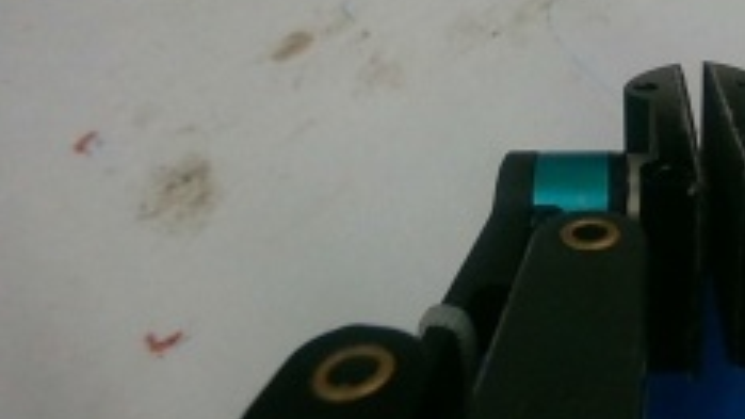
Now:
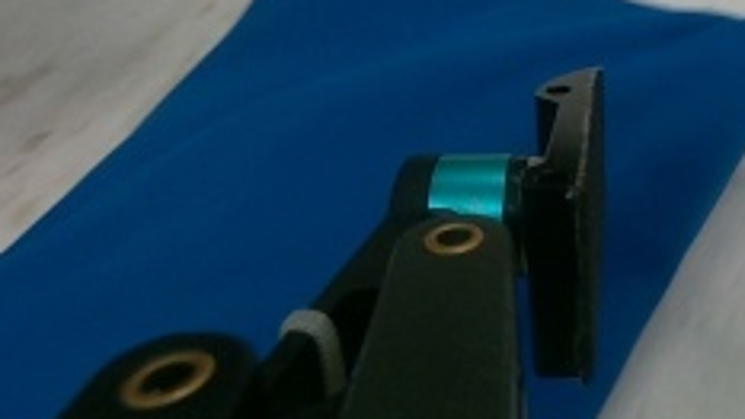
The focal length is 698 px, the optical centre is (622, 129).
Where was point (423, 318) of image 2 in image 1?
on the gripper
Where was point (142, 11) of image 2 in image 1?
out of view
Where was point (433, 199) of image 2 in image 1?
on the gripper
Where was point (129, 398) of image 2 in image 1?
on the gripper
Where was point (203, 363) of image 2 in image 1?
on the gripper
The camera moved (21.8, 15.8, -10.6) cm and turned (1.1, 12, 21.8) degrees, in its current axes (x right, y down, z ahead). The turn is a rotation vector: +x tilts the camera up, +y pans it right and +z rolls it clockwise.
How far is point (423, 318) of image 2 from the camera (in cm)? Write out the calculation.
Match in image 1: it moves with the camera, so can't triangulate
Depth ≈ 6.2 cm
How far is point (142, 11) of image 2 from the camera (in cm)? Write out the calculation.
Match in image 1: out of view, so can't triangulate
Depth ≈ 24.2 cm
